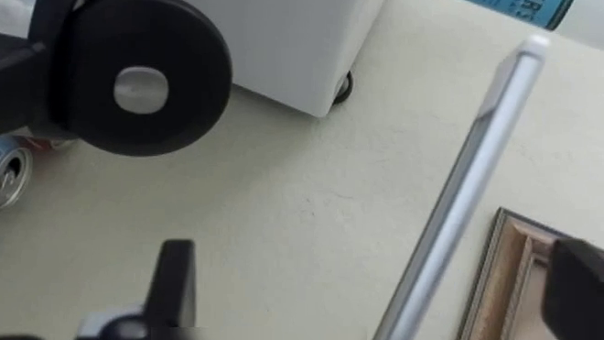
closest to cam between the spot at column 443, row 18 and the spot at column 11, row 140?
The spot at column 11, row 140 is nearer.
what is distance of the spot at column 469, row 81 to the camera
Give it in inches. Roughly is fine.
27 inches or so.
In three-dimensional space, how far apart are the spot at column 11, row 140 and the spot at column 500, row 182 (inches)? Roughly is fine.
Close to 17 inches.
Camera distance of the spot at column 340, row 276 (inches)? Roughly is fine.
That's 22 inches.
How far away does the spot at column 500, row 182 sit from the point where this was shot (inches)? Roughly is fine.
Estimated at 25 inches.
How far into the scene is the spot at column 393, row 82, counting from the camera (inches)? Roughly is fine.
Maybe 26 inches.
